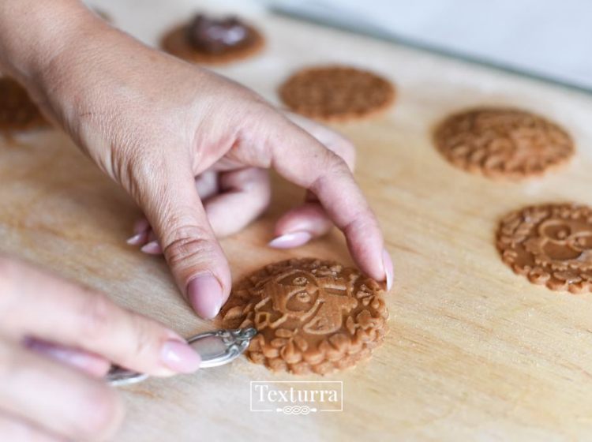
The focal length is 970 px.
Question: What is the length of the dough with chocolate filling at (308, 315) at its widest or tallest, whichever is longer (inches)? Roughly is fine. Number only.
Answer: 3

Question: Quick one: depth of the dough with chocolate filling at (308, 315) (inches)? Roughly is fine. Number only.
Answer: 16

